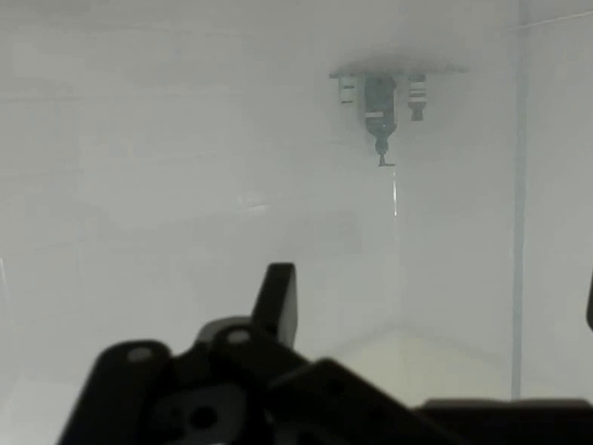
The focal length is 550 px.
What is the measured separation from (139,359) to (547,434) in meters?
0.074

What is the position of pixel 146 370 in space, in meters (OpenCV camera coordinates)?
(-0.028, 0.027, 0.105)

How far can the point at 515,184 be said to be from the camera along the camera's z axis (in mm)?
1090

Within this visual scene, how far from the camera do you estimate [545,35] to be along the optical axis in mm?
995

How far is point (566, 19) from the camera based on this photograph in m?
0.965

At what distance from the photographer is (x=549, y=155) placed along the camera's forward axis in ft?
3.408

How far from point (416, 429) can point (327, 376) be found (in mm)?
20

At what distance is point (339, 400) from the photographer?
3.46 inches

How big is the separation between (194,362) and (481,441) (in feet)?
0.193

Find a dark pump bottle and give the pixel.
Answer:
[380, 106]

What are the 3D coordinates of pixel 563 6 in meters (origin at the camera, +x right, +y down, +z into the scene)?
(0.482, -0.391, 0.963)

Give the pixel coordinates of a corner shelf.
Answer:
[402, 74]

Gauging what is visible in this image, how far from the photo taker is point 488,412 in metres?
0.092

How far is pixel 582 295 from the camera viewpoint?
1.054m

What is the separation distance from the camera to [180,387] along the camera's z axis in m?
0.112
